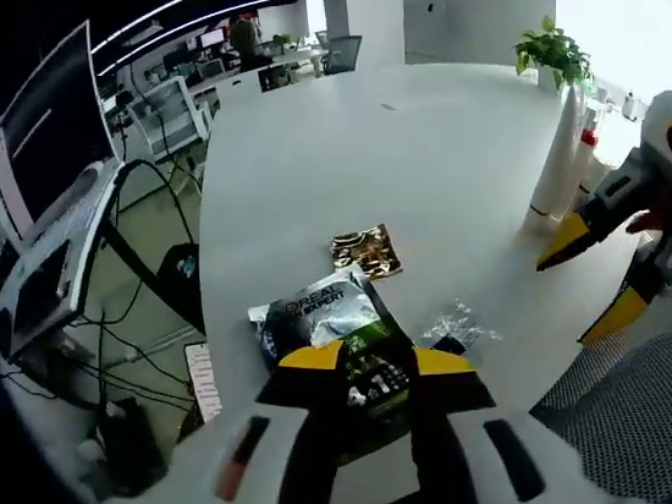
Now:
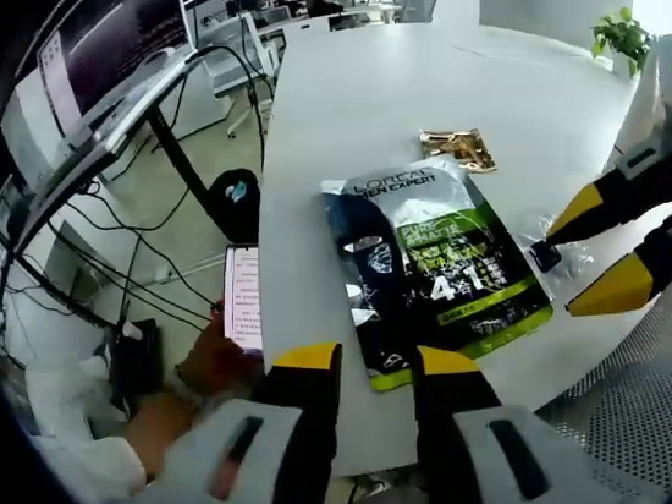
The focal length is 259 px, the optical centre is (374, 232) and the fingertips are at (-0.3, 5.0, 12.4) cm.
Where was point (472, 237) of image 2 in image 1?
[376, 349]
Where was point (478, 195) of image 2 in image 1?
[381, 306]
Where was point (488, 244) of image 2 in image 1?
[391, 352]
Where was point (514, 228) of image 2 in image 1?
[416, 331]
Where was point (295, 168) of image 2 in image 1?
[225, 293]
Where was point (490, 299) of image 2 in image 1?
[397, 398]
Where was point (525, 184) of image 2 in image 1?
[431, 278]
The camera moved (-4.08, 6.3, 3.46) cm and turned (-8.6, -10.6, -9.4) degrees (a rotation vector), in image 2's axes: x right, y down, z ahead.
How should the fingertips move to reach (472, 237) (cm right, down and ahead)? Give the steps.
Same point in image 1: (376, 349)
Lens distortion: too large to triangulate
Depth by eye ≈ 17.0 cm
Right of the camera ≈ 6.8 cm
Down from the camera ≈ 0.4 cm
Offset = (right, down, depth) - fingertips = (6.8, 0.4, 17.0) - (-0.3, 5.0, 12.4) = (7.1, -4.6, 4.6) cm
Is that point where the fingertips would close? no
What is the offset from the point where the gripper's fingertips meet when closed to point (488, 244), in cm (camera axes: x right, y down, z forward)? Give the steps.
Same point in image 1: (391, 352)
Lens distortion: too large to triangulate
Depth by eye ≈ 16.6 cm
Right of the camera ≈ 7.8 cm
Down from the camera ≈ 0.8 cm
Offset = (right, down, depth) - fingertips = (7.8, 0.8, 16.6) - (-0.3, 5.0, 12.4) = (8.1, -4.2, 4.2) cm
Is that point where the fingertips would close? no
